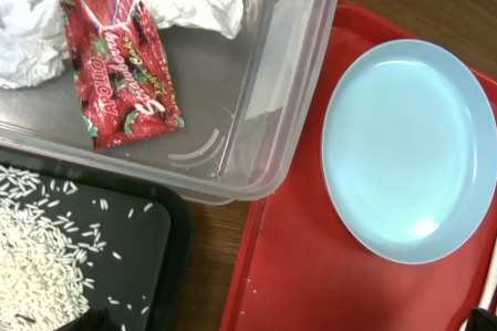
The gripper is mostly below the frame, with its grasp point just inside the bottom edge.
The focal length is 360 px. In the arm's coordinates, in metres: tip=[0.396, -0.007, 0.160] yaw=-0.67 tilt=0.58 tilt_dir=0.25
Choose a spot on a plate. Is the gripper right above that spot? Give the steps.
Plate: pixel (411, 150)
Spot straight below the gripper: (203, 246)
Error right in the image ≈ 0.178 m
Error up in the image ≈ 0.077 m
Image right, in the arm's axes = (cos(yaw), sin(yaw)) = (cos(-0.67), sin(-0.67)) = (0.784, -0.621)
Image up, in the arm's axes = (-sin(yaw), cos(yaw)) = (0.621, 0.784)
Move = error right * image right + error up * image up = 0.178 * (0.784, -0.621) + 0.077 * (0.621, 0.784) = (0.187, -0.050) m
Goal = tip + move = (0.396, -0.007) + (0.187, -0.050) = (0.583, -0.057) m
Length of the move = sqrt(0.187^2 + (-0.050)^2) = 0.194 m
Lined up (within 0.02 m)? 0.194 >= 0.02, so no
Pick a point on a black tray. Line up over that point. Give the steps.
Black tray: pixel (161, 260)
Spot straight below the gripper: (203, 246)
Error right in the image ≈ -0.028 m
Error up in the image ≈ -0.008 m
Image right, in the arm's axes = (cos(yaw), sin(yaw)) = (cos(-0.67), sin(-0.67)) = (0.784, -0.621)
Image up, in the arm's axes = (-sin(yaw), cos(yaw)) = (0.621, 0.784)
Move = error right * image right + error up * image up = -0.028 * (0.784, -0.621) + (-0.008) * (0.621, 0.784) = (-0.027, 0.011) m
Goal = tip + move = (0.396, -0.007) + (-0.027, 0.011) = (0.369, 0.004) m
Length of the move = sqrt((-0.027)^2 + 0.011^2) = 0.029 m
Lined up before the move (within 0.02 m)? 0.029 >= 0.02, so no
